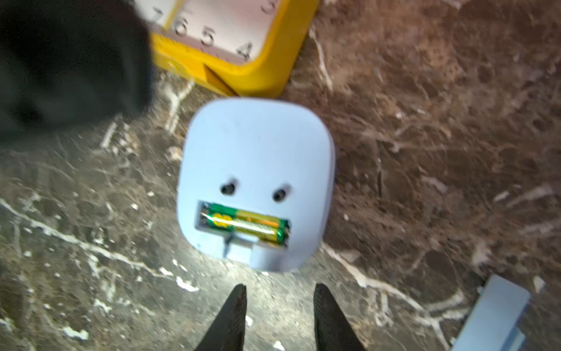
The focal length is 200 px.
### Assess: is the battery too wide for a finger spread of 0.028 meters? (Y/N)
N

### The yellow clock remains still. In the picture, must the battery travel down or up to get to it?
up

